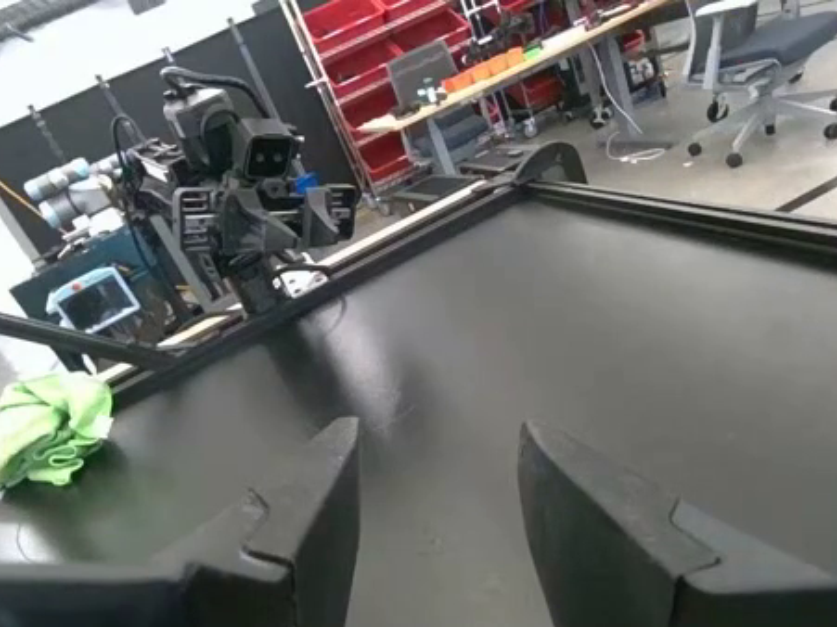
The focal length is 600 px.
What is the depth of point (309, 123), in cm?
393.4
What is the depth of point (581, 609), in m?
0.079
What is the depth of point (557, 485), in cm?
8.6
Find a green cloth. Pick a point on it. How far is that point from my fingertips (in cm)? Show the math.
Where the fingertips would meet: at (445, 439), depth ~ 10.9 cm
Green cloth: at (54, 420), depth ~ 61.3 cm
Forward = object depth - fingertip depth = 61.3 - 10.9 = 50.4 cm
Right of the fingertips ~ -35.2 cm
Down from the fingertips ~ 6.7 cm
Distance = sqrt(forward**2 + right**2 + down**2) = sqrt(50.4**2 + (-35.2)**2 + 6.7**2) = 61.8 cm
